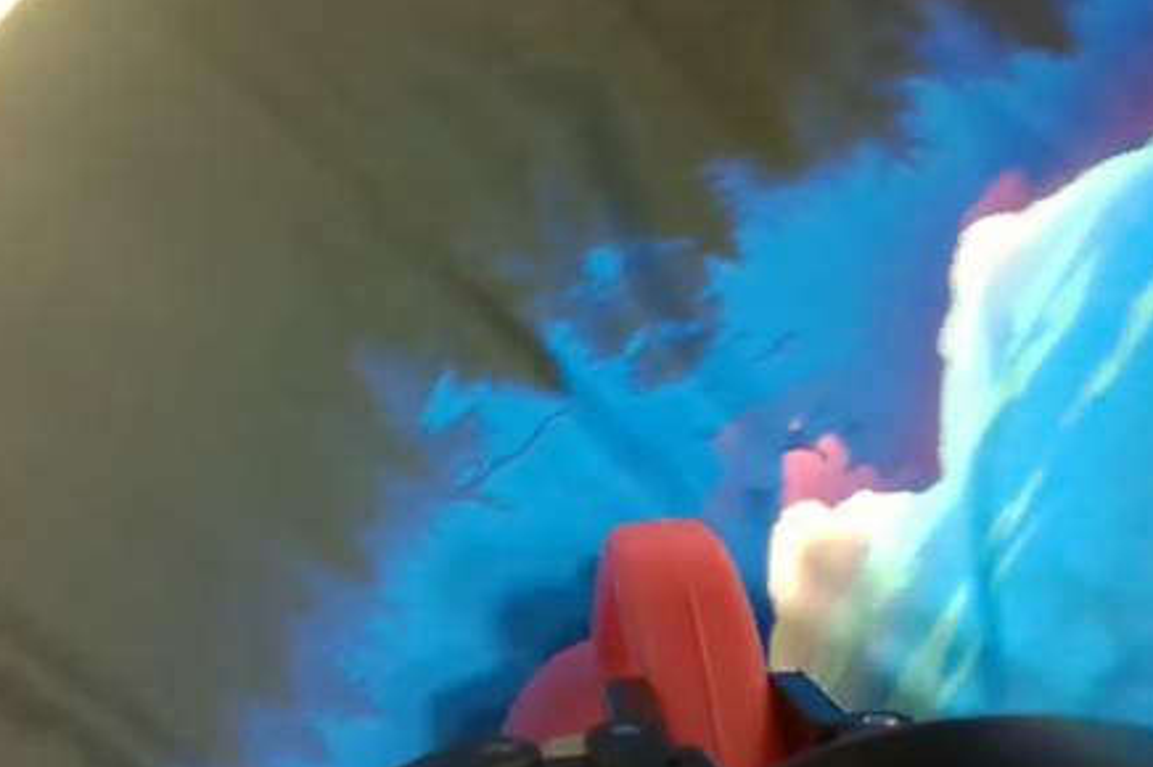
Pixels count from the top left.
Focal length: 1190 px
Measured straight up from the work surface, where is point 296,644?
about 0.000 m
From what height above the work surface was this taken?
about 0.472 m
